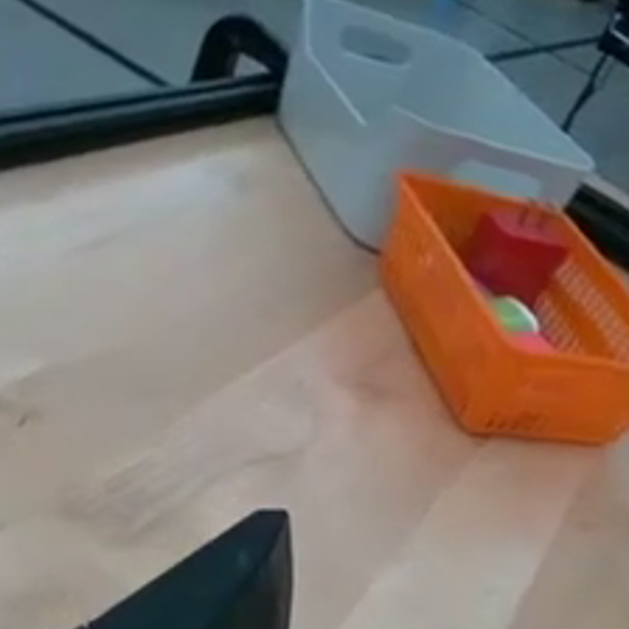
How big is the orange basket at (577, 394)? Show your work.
Real span ≈ 16.2 cm
Opposite edges: (396, 186), (616, 437)
Span in pixels = sqrt((616 - 396)^2 + (437 - 186)^2) = 334 px
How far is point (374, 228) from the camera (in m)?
0.495
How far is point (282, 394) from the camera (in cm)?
37.2
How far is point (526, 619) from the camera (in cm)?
32.4
